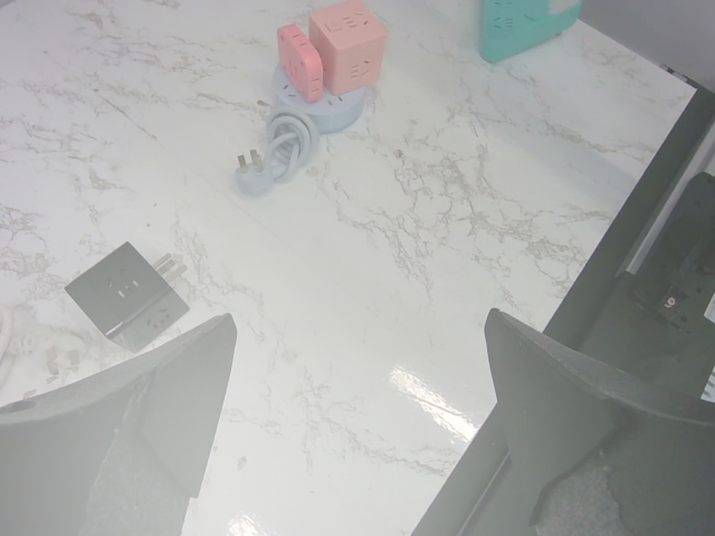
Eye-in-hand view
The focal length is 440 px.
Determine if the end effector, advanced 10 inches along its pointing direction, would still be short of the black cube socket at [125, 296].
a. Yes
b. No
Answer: b
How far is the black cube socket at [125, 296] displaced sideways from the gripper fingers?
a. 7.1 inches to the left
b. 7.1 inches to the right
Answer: a
